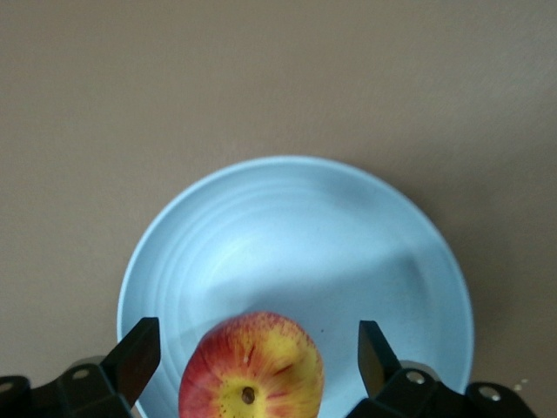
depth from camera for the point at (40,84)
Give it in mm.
220 mm, roughly.
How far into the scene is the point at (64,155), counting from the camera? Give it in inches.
It's about 8.7 in away.
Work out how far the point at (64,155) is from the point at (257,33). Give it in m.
Close to 0.148 m.
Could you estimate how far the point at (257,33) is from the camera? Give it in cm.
Roughly 20.7 cm.
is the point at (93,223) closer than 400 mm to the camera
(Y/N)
Y
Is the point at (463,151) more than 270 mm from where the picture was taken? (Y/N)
N
